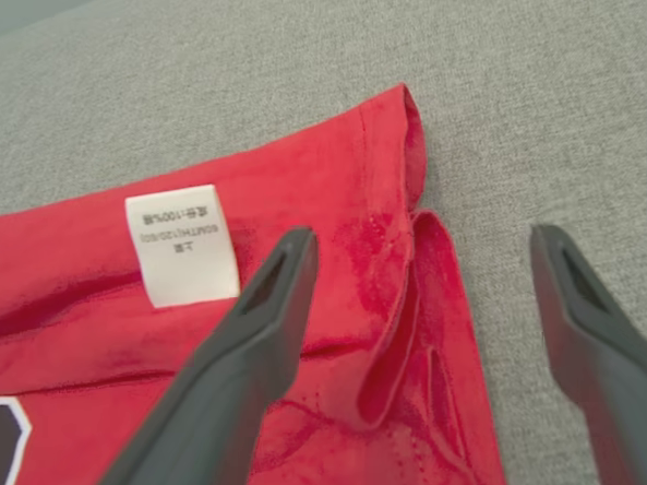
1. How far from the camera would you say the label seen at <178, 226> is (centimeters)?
About 14.4cm.
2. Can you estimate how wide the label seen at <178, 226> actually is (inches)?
Probably around 1.0in.
